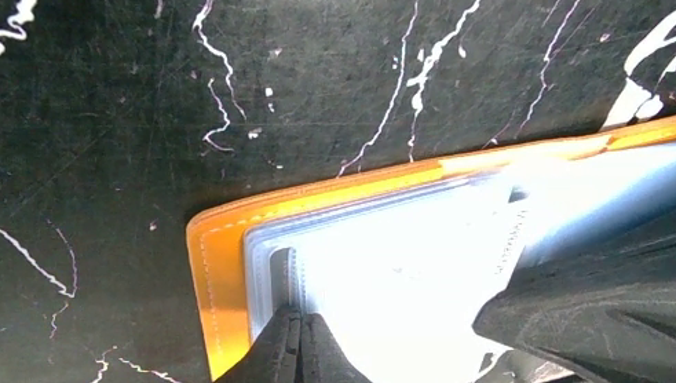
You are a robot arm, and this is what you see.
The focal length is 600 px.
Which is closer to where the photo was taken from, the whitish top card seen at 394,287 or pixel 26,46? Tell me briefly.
Pixel 26,46 is the nearer one.

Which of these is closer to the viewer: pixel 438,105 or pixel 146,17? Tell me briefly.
Pixel 146,17.

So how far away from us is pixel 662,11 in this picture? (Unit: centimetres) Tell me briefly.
12.7 cm or so.

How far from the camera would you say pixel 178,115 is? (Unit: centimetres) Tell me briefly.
About 10.1 cm.

